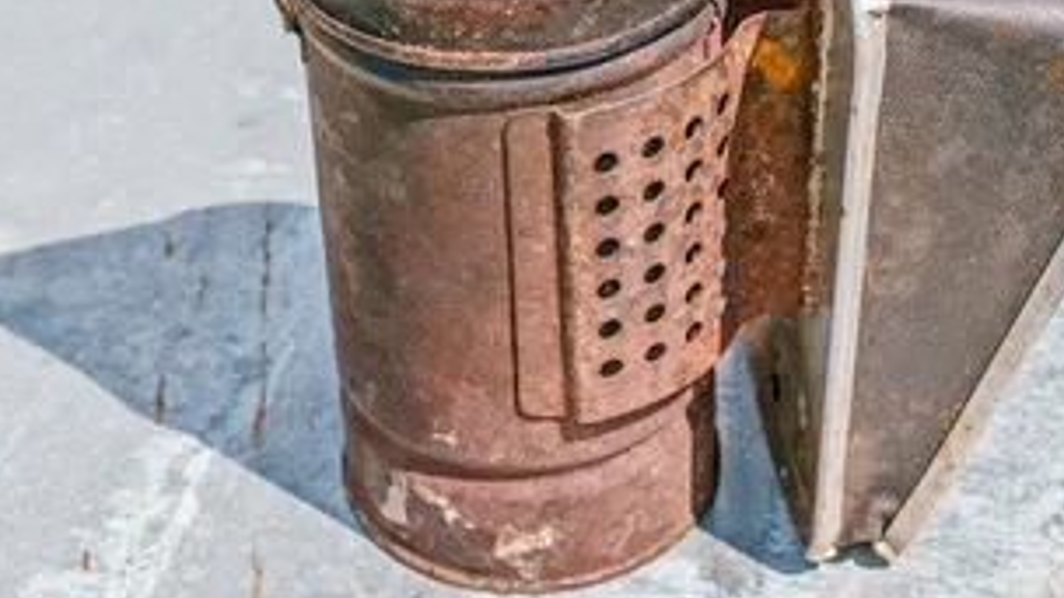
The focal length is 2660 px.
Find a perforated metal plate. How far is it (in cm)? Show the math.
Position in the image: (638, 232)
Opposite edges: (610, 417), (666, 75)
Size in pixels = sqrt((666 - 610)**2 + (417 - 75)**2) = 347 px
True size ~ 8.5 cm
Depth = focal length * true size / size in pixels = 2660 * 8.5 / 347 = 65.2 cm
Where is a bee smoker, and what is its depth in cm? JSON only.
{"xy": [677, 124], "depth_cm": 64.1}
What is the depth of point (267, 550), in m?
0.721
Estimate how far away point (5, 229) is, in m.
0.863
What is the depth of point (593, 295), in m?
0.655
